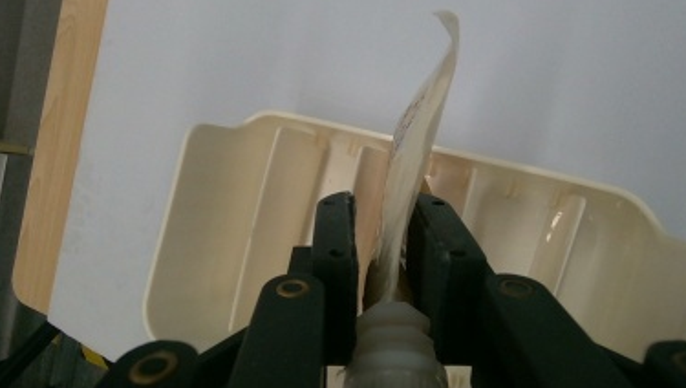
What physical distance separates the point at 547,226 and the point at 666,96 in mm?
94

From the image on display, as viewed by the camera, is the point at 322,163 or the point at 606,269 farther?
the point at 322,163

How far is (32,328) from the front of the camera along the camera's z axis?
1.251 m

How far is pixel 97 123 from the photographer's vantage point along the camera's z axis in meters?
0.353

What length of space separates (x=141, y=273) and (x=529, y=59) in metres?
0.334

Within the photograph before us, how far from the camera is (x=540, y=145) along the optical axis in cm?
23.9

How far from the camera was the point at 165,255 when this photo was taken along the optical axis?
0.712ft

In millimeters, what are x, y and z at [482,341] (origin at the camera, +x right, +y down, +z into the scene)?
(26, 28, 75)

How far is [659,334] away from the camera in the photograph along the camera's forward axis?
161 millimetres

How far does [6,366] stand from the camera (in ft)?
3.504

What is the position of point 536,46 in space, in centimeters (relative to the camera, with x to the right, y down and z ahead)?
(11.6, -8.8, 24.1)

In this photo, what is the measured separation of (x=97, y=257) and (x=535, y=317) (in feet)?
1.253

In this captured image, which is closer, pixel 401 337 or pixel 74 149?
pixel 401 337

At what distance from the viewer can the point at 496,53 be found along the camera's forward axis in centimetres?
24.8

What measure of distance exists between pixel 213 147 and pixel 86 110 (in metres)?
0.240

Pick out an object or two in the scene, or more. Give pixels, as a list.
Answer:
- ribbed tray [253, 198]
- pouch [421, 132]

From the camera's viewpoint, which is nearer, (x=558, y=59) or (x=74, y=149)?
(x=558, y=59)

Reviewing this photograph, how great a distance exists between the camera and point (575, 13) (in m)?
0.234
